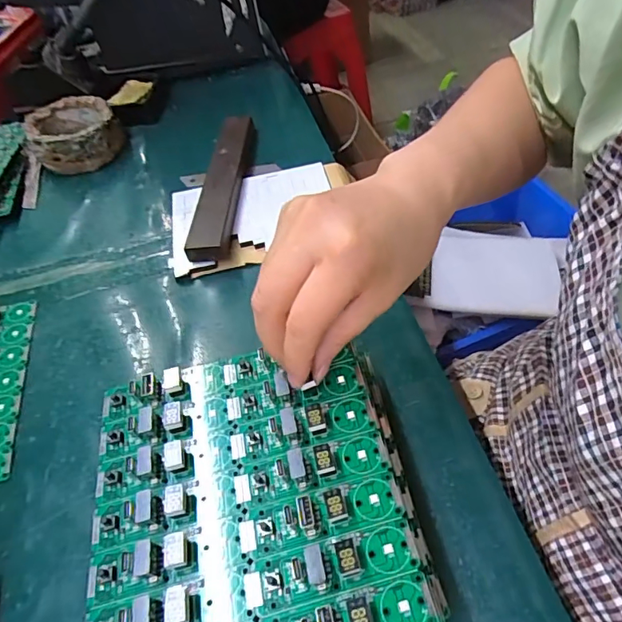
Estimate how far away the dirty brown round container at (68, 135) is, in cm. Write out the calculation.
Endpoints: (25, 135), (126, 135)
Actual size ≈ 10.5 cm
Apparent size = 126 - 25 = 101 px
Focal length ≈ 480 px
Distance = focal length * actual size / apparent size = 480 * 10.5 / 101 = 49.9 cm
